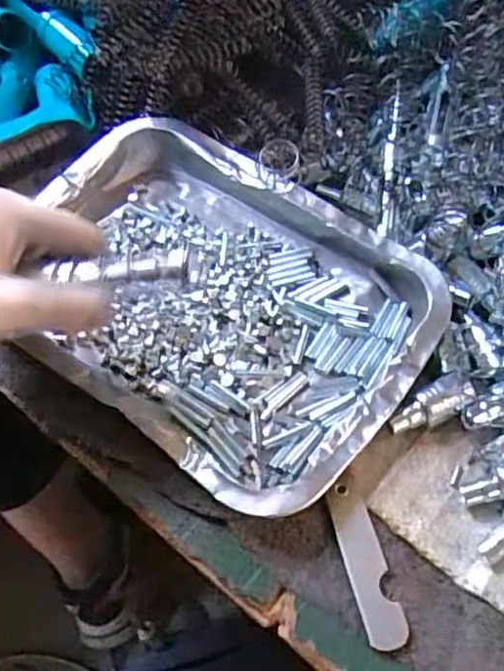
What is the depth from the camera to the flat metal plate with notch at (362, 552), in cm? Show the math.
Edge pixels: (339, 481), (394, 651)
True span across the line of sight ≈ 8.8 cm
Span in the image = √((394 - 339)² + (651 - 481)²) = 179 px
Focal length ≈ 640 px
Distance = focal length × true span / span in the image = 640 × 8.8 / 179 = 31.5 cm
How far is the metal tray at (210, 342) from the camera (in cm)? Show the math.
Edge pixels: (57, 175), (380, 428)
True span across the line of sight ≈ 24.5 cm
Span in the image = √((380 - 57)² + (428 - 175)²) = 410 px
Distance = focal length × true span / span in the image = 640 × 24.5 / 410 = 38.2 cm
